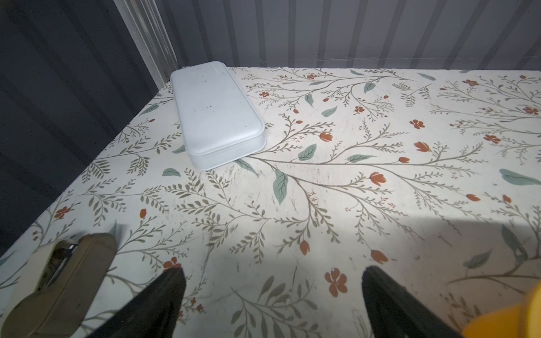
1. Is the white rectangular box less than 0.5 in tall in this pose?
Nope.
